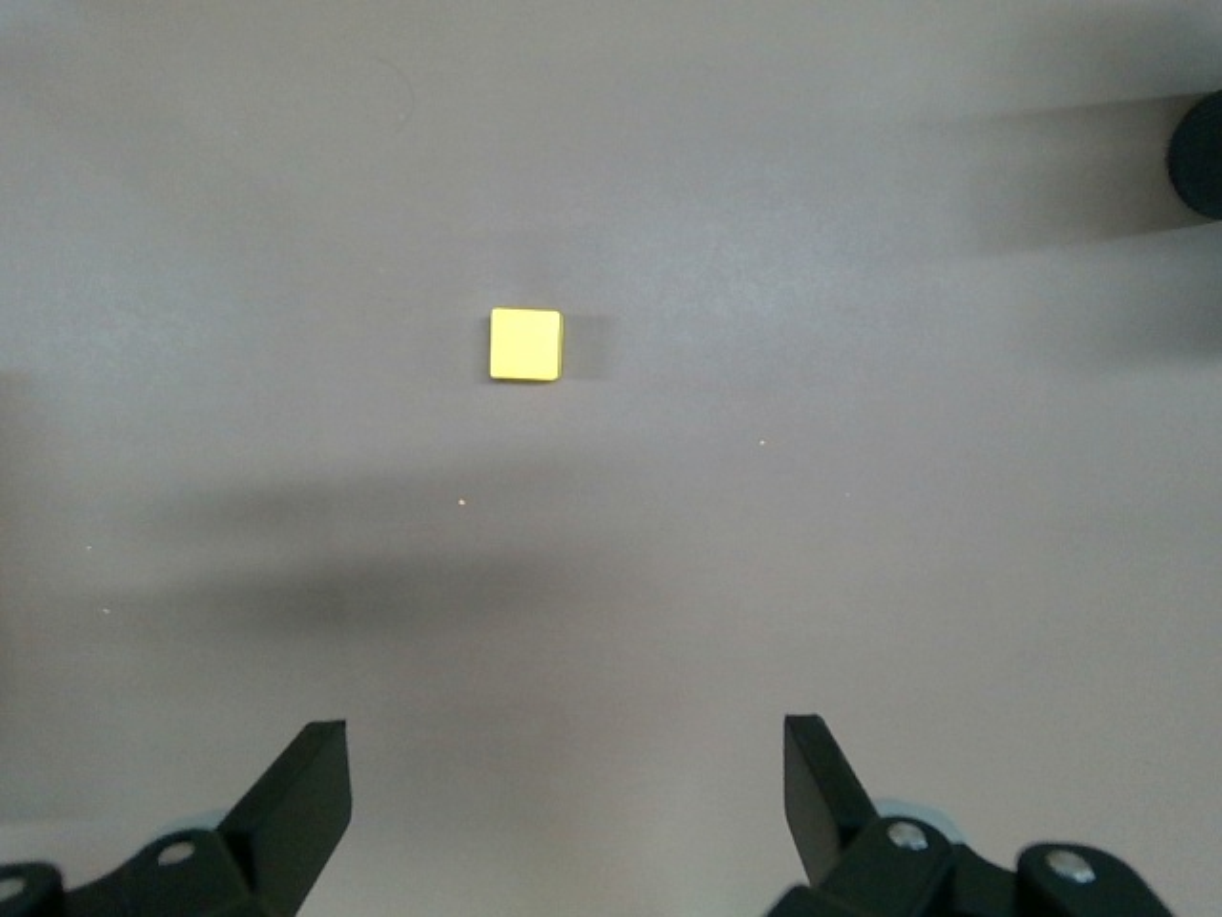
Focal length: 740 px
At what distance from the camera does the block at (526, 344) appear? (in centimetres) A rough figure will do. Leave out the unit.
53
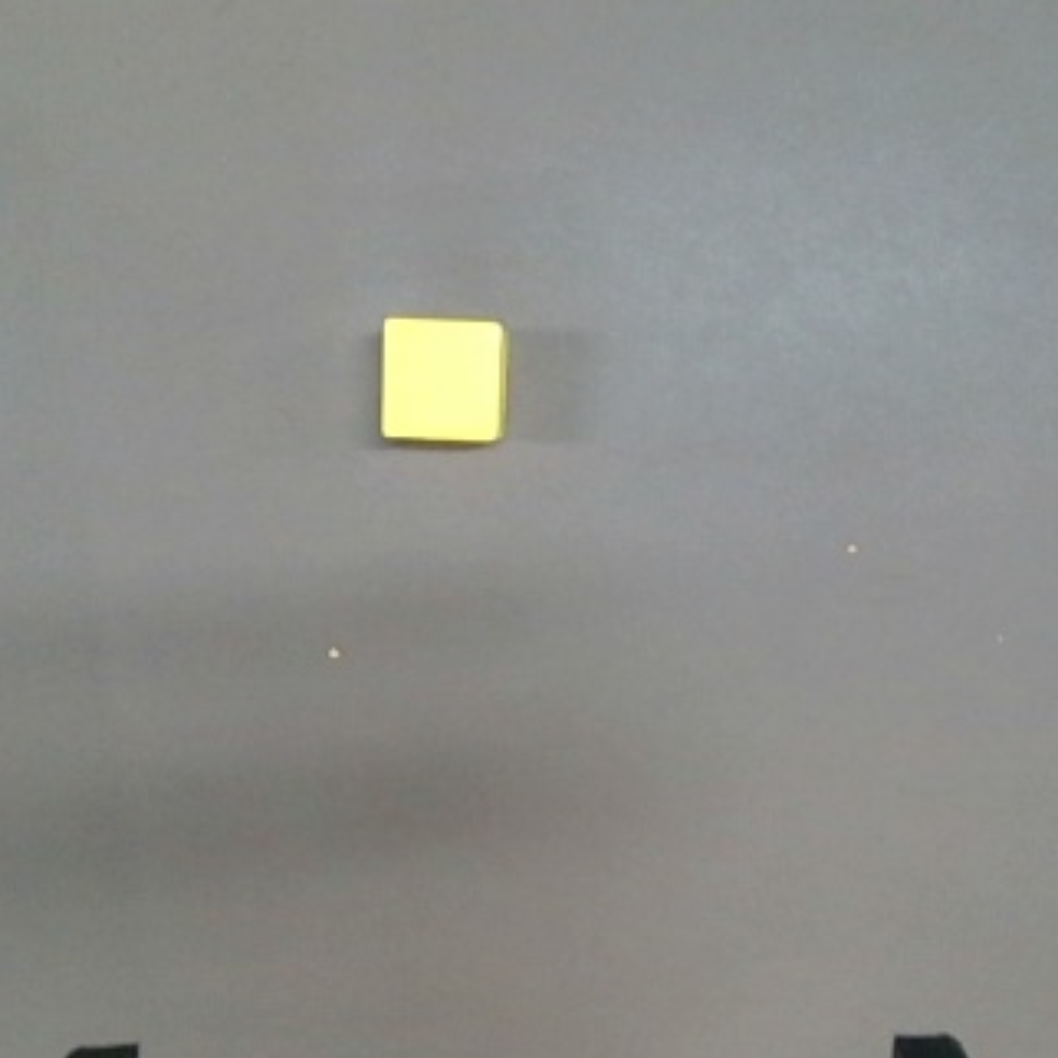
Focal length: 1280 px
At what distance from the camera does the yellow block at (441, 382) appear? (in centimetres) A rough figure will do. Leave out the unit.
53
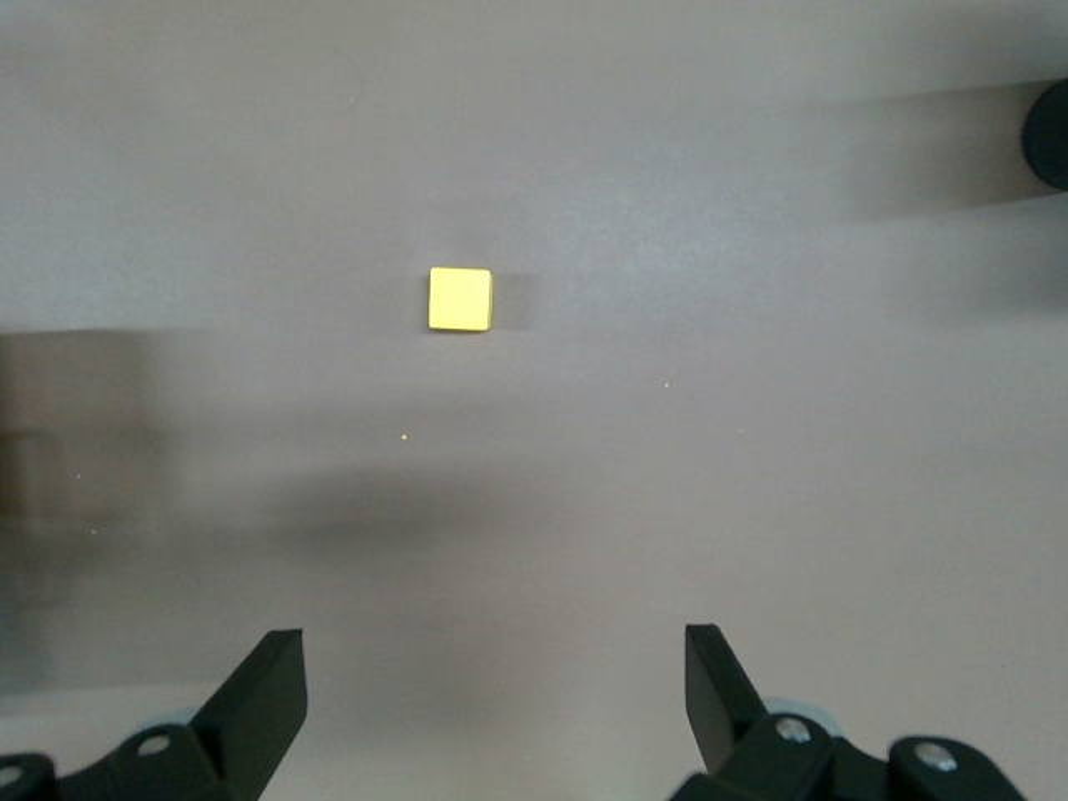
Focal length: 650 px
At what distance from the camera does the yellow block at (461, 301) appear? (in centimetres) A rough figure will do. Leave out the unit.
53
